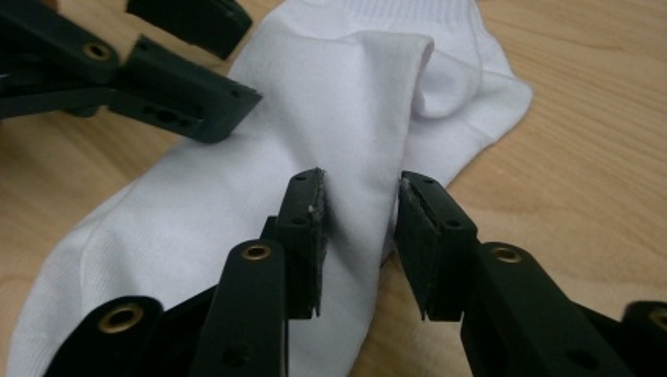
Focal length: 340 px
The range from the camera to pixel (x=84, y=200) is 11.8 centimeters.
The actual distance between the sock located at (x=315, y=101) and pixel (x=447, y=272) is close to 6.3 centimeters.
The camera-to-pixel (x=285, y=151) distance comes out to 10.6 centimeters.
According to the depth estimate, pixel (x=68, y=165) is 12.5 centimeters from the camera.
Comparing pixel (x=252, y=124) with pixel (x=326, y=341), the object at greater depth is pixel (x=252, y=124).
